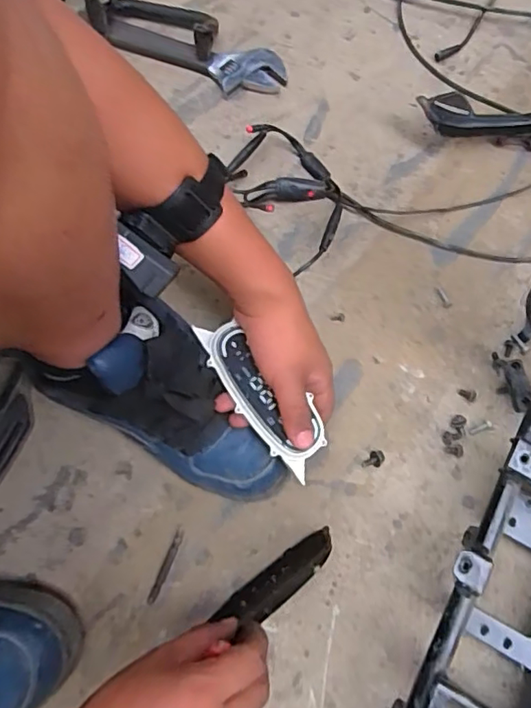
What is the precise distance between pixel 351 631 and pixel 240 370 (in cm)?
24.1

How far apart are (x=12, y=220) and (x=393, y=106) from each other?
52.0 cm

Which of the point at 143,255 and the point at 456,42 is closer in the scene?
the point at 143,255

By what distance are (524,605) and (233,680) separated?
0.842 feet

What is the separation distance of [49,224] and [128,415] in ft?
0.901

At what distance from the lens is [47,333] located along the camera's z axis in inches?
12.81

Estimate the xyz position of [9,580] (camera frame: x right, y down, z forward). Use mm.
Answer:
(-202, 178, 540)

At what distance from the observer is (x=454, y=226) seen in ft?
1.780

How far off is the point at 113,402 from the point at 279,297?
0.488ft

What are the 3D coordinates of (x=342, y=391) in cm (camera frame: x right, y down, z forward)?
(8.1, 2.9, 52.9)

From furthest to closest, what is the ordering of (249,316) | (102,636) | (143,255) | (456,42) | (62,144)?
(456,42) → (102,636) → (249,316) → (143,255) → (62,144)

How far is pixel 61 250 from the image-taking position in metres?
0.223

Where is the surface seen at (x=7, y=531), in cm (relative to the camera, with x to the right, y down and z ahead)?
(-21.1, 14.2, 55.1)

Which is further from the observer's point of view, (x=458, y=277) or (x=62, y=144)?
(x=458, y=277)

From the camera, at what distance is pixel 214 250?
40.0cm

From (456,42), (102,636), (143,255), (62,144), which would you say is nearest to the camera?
(62,144)

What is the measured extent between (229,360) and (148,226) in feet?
0.428

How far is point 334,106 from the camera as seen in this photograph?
586 millimetres

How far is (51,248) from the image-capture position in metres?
0.215

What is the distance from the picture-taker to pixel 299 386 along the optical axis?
0.435 meters

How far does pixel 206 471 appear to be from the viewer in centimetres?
48.4

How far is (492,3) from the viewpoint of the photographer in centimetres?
57.8

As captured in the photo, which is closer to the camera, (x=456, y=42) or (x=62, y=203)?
(x=62, y=203)
